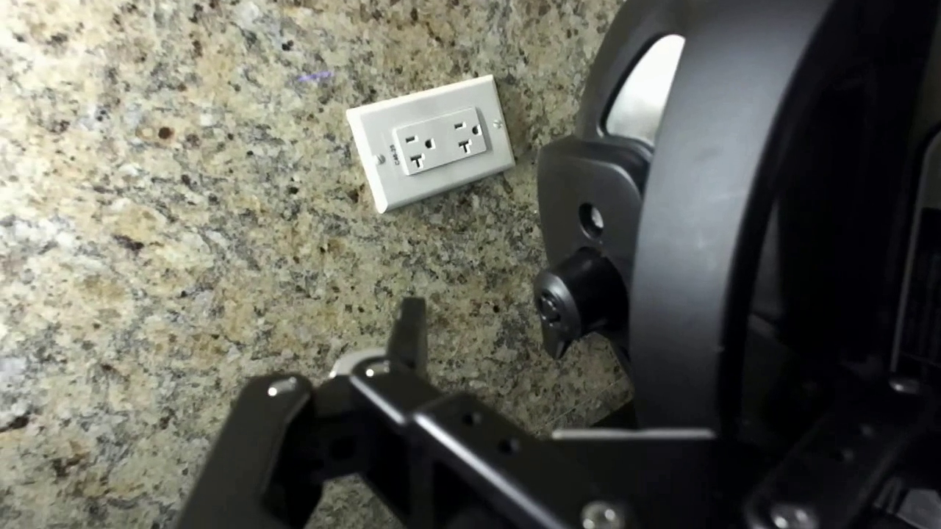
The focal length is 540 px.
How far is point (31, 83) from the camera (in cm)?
28.1
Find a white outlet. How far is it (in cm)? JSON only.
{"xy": [429, 134], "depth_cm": 38.4}
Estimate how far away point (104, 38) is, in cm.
29.5
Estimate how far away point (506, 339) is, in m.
0.443
